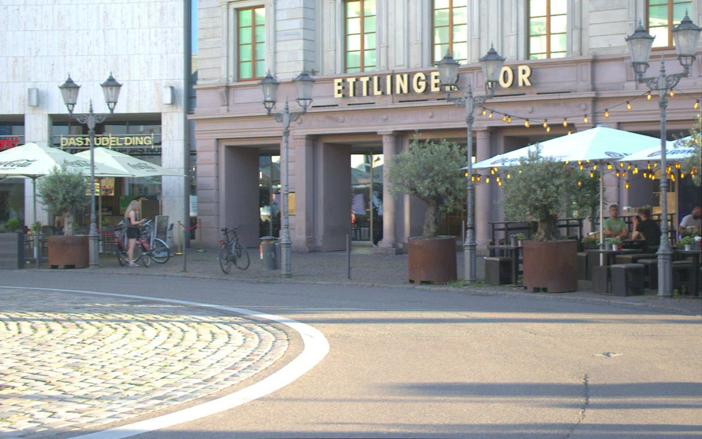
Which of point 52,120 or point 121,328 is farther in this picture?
point 52,120

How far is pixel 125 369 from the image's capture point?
1075 cm

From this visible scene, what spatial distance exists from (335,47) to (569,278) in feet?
51.8

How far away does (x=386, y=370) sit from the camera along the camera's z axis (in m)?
10.9

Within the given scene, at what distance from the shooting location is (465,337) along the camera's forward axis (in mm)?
13651

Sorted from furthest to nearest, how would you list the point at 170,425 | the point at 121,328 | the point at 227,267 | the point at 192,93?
the point at 192,93 > the point at 227,267 > the point at 121,328 > the point at 170,425

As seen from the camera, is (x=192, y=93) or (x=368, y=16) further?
(x=192, y=93)

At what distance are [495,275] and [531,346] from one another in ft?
43.4

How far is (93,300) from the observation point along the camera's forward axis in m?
19.2

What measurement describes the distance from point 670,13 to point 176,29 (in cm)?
1548

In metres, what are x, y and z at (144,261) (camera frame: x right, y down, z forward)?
(-4.98, 1.12, 30.57)

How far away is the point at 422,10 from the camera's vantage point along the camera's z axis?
3422 centimetres

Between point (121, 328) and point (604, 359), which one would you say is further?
point (121, 328)

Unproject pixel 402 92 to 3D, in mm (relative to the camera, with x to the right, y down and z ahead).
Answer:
(1445, -3270, 33583)

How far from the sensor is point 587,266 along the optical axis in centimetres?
2211

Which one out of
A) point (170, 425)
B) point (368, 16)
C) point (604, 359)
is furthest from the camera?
point (368, 16)

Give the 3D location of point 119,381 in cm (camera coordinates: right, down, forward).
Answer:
(-184, 133, 1007)

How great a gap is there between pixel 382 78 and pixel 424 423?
85.7ft

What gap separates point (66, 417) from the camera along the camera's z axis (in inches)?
330

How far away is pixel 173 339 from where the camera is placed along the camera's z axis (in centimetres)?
1327

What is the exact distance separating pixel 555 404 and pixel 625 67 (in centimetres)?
2189

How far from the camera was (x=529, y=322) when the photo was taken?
613 inches

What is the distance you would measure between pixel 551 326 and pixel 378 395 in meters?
5.81
